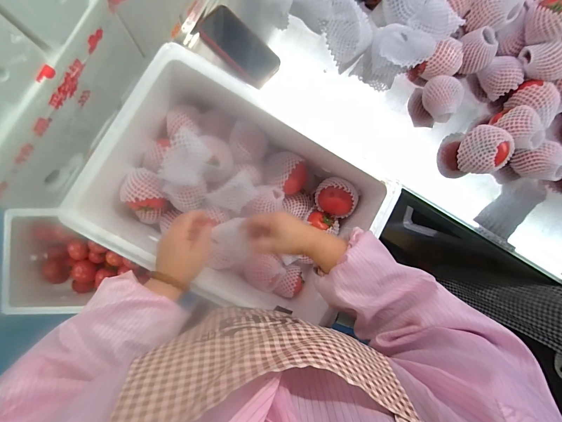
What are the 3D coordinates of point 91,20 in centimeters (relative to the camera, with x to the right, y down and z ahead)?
(-40.0, -40.0, 59.2)

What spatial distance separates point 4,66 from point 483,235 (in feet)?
3.184

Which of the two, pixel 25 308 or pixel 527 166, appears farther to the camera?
pixel 25 308

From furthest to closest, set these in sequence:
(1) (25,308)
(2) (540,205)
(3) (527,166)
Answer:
(1) (25,308), (2) (540,205), (3) (527,166)

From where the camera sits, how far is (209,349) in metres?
0.265

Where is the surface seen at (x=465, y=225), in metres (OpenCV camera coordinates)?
(0.398, 0.031, 0.607)

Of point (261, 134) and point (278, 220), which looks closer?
point (278, 220)

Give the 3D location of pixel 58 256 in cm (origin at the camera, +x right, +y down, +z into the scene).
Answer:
(-86.9, 17.7, 109.6)

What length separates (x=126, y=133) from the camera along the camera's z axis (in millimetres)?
501

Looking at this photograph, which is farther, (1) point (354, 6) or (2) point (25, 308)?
(2) point (25, 308)

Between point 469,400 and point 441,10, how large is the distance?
0.635 meters

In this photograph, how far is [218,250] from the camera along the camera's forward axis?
1.865 ft

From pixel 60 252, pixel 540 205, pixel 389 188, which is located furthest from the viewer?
pixel 60 252

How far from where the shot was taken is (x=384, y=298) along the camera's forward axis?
0.374m

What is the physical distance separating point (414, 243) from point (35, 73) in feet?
4.310

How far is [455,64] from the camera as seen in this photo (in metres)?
0.572

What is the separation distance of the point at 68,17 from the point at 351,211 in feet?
2.248

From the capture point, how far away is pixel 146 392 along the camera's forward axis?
218mm

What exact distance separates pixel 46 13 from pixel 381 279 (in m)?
0.724

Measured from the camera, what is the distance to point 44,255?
3.518ft

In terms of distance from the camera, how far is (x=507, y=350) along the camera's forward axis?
0.320 m

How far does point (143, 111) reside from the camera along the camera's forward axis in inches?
20.14

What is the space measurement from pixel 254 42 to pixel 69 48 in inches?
15.01
